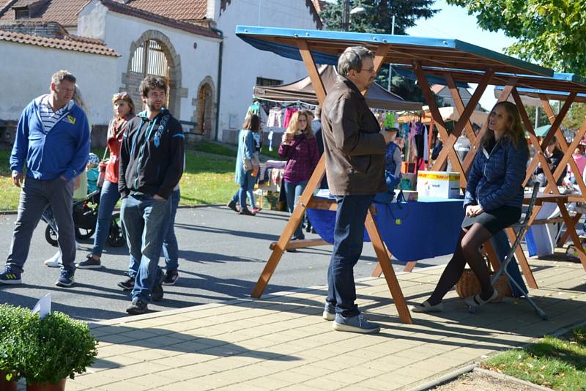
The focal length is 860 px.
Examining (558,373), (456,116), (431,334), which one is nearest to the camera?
(558,373)

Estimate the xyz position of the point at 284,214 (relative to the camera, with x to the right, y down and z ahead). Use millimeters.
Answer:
(-171, 380, 17562)

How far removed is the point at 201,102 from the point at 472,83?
2828cm

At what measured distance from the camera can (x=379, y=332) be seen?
682 cm

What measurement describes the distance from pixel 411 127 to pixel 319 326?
19.5 m

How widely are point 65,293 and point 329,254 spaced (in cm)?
471

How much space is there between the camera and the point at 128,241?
7441 millimetres

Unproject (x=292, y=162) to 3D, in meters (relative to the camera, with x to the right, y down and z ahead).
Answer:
(-0.01, -0.48, 12.70)

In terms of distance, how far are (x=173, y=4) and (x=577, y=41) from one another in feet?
101

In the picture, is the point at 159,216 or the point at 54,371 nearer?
the point at 54,371

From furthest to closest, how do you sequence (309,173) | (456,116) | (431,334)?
(456,116), (309,173), (431,334)

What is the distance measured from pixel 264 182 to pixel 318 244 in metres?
9.76

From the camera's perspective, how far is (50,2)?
40125 millimetres

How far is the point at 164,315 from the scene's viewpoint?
6945 millimetres

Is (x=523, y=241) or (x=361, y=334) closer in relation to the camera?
(x=361, y=334)

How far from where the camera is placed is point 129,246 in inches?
298

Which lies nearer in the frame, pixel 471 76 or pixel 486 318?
pixel 486 318

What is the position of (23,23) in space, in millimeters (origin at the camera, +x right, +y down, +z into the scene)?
(-10277, -6540, 32844)

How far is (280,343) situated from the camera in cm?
618

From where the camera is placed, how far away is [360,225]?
6.68 m

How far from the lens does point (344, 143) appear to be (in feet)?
21.1

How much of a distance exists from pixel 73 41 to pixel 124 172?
22.2 m

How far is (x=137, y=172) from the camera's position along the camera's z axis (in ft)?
23.4
